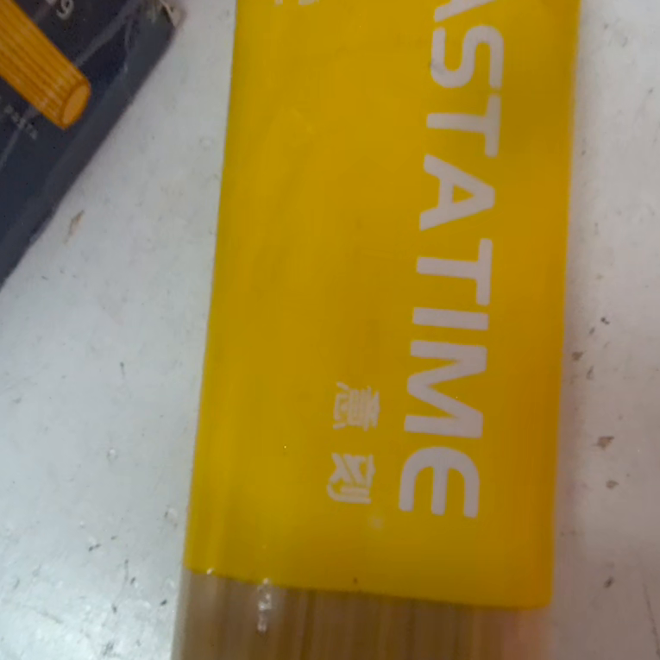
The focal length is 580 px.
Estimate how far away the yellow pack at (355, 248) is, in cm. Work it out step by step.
True span ≈ 7.5 cm
Opposite edges: (217, 239), (564, 262)
Span in pixels = sqrt((564 - 217)^2 + (262 - 239)^2) = 348 px
Distance = focal length * true span / span in pixels = 580 * 7.5 / 348 = 12.5 cm
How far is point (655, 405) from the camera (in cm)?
14.0
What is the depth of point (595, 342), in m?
0.143
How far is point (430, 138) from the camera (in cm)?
12.5
